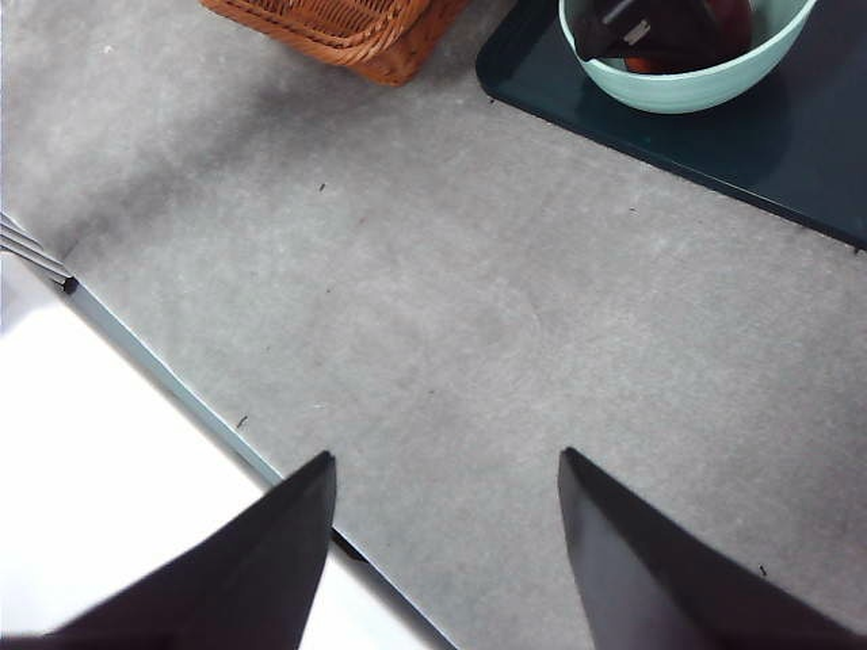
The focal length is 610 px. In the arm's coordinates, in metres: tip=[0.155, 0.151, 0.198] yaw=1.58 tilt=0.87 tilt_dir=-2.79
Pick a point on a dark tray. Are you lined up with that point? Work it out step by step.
Dark tray: at (783, 148)
Where the gripper would land, going straight down: (588, 548)
Gap right in the image ~ 0.114 m
Gap up in the image ~ 0.186 m
Image right, in the arm's axes = (cos(yaw), sin(yaw)) = (cos(1.58), sin(1.58)) = (-0.009, 1.000)
Image up, in the arm's axes = (-sin(yaw), cos(yaw)) = (-1.000, -0.009)
Move = gap right * image right + gap up * image up = 0.114 * (-0.009, 1.000) + 0.186 * (-1.000, -0.009) = (-0.187, 0.112) m
New position = tip + move = (0.155, 0.151) + (-0.187, 0.112) = (-0.032, 0.263) m
Length of the move = sqrt((-0.187)**2 + 0.112**2) = 0.218 m
Lined up (within 0.02 m)? 0.218 >= 0.02, so no
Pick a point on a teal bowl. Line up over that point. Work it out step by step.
Teal bowl: at (694, 94)
Where the gripper would land, going straight down: (588, 548)
Gap right in the image ~ 0.074 m
Gap up in the image ~ 0.195 m
Image right, in the arm's axes = (cos(yaw), sin(yaw)) = (cos(1.58), sin(1.58)) = (-0.009, 1.000)
Image up, in the arm's axes = (-sin(yaw), cos(yaw)) = (-1.000, -0.009)
Move = gap right * image right + gap up * image up = 0.074 * (-0.009, 1.000) + 0.195 * (-1.000, -0.009) = (-0.196, 0.072) m
New position = tip + move = (0.155, 0.151) + (-0.196, 0.072) = (-0.041, 0.223) m
Length of the move = sqrt((-0.196)**2 + 0.072**2) = 0.209 m
Already lined up (within 0.02 m)? 0.209 >= 0.02, so no
